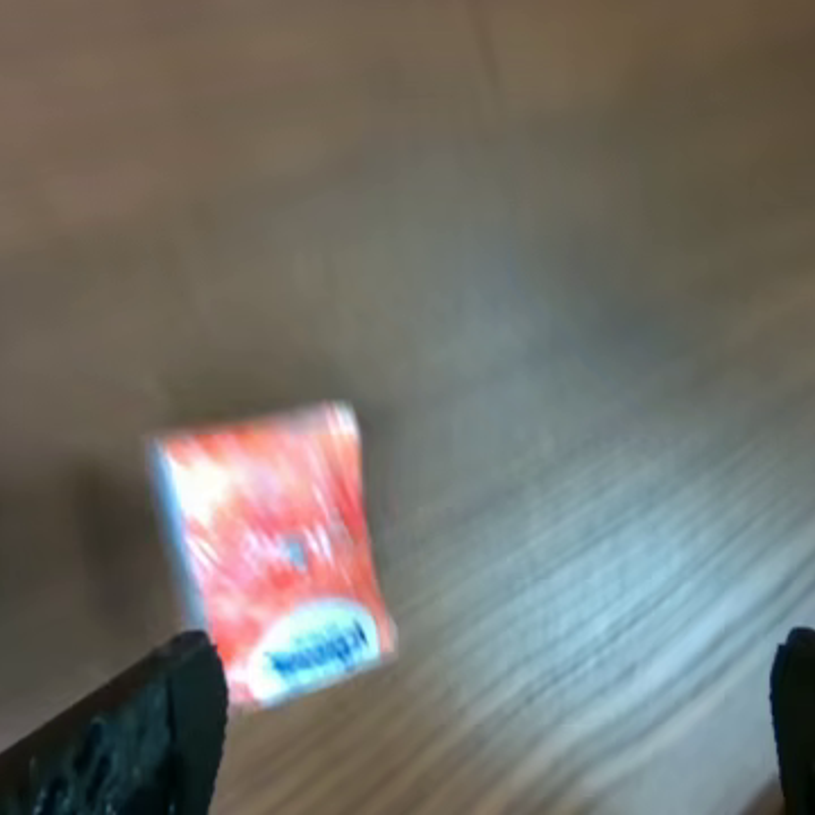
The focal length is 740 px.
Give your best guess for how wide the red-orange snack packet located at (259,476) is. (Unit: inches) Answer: 1.9 in.
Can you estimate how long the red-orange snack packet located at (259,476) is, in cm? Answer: 7.5 cm.
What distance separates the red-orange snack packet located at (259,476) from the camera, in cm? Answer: 19.5 cm.
